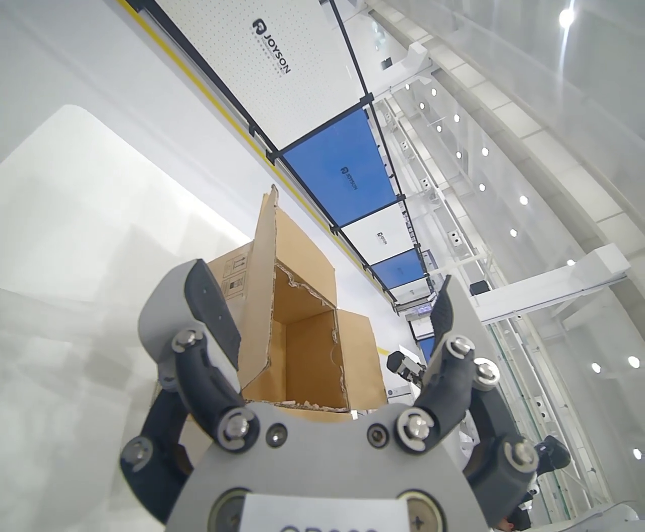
please estimate depth for the point at (345,389)
Use centimeters. Don't use digits.

Fifty-one centimetres.

At what distance from the camera does the point at (538,141) appear? Use centimeters. Don't use digits.

Four hundred sixty-eight centimetres.

So how far away from us is the point at (182,43) in this picture? Use centimeters. Don't use digits.

One hundred sixty-five centimetres.

Now find how far the point at (182,43) is from the point at (345,389). Use centimeters. Don't use digits.

Two hundred fifty centimetres.

What is the distance between the camera and the point at (323,21)? Use centimeters. Don't use digits.

One hundred sixty-nine centimetres.

